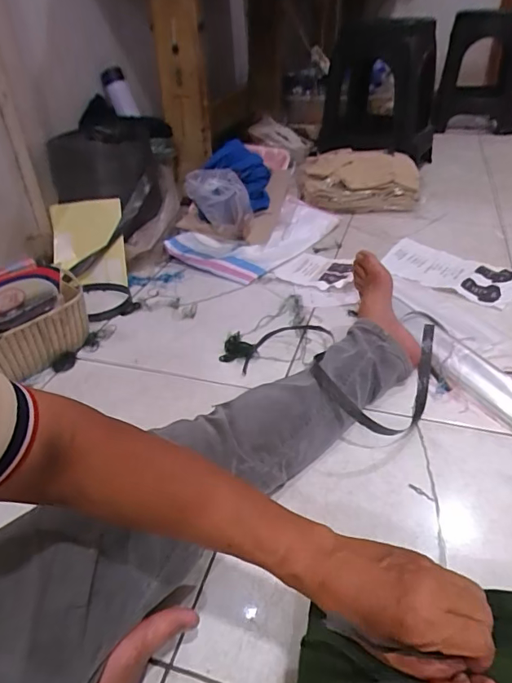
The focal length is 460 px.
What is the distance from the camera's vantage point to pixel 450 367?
759 millimetres

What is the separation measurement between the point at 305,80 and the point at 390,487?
1.626 metres

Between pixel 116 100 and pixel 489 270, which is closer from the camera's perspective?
pixel 489 270

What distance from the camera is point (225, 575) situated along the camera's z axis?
52.1 cm

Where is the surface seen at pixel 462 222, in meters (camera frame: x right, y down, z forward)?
(0.565, -0.327, 1.269)

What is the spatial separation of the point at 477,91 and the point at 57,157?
1.746 metres

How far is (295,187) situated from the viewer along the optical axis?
1.332 m

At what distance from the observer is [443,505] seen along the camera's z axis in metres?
0.580

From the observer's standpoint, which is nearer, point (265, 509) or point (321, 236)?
point (265, 509)

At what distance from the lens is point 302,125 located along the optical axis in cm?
207.4

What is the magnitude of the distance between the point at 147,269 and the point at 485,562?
2.975 ft

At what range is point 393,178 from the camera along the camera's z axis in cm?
129.6

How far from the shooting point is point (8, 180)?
1063 millimetres

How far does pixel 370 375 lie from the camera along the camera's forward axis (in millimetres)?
700

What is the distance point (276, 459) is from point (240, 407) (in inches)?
3.40

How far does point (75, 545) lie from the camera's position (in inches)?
16.61

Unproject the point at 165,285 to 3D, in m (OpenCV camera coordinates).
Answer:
(-0.211, -0.131, 1.085)

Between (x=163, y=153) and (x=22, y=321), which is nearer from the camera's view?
(x=22, y=321)

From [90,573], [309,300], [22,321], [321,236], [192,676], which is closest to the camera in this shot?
[90,573]

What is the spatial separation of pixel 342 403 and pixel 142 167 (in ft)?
2.321

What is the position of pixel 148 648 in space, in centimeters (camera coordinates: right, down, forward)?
(-9.5, 27.2, 41.1)

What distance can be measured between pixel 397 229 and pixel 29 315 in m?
0.951

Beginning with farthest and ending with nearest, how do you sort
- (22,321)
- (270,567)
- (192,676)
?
(22,321) → (192,676) → (270,567)
